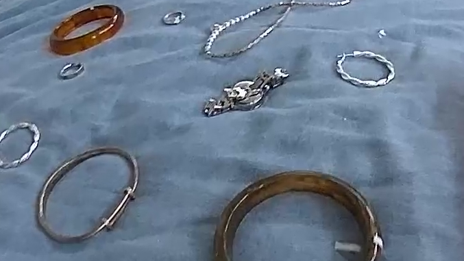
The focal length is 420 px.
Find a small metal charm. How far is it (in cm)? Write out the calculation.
Location: (241, 96)
Edges: (203, 112), (285, 79)
Size in pixels = sqrt((285 - 203)^2 + (112 - 79)^2) = 88 px
True size ≈ 5.8 cm
Distance = focal length * true size / size in pixels = 420 * 5.8 / 88 = 27.7 cm
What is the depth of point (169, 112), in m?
0.267
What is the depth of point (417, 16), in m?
0.329
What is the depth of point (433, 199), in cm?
19.9
